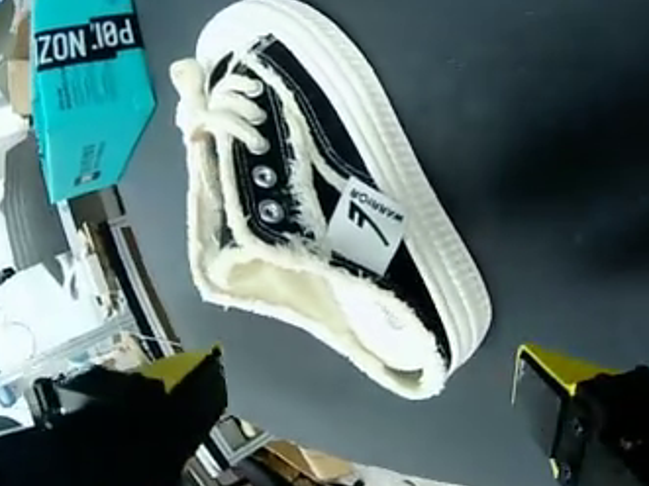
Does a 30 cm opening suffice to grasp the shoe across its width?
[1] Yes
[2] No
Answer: [1]
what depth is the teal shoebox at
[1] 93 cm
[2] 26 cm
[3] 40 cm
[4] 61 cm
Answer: [3]
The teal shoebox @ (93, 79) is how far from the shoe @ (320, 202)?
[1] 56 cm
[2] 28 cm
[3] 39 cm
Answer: [3]
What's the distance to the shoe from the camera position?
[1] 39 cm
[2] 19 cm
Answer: [2]
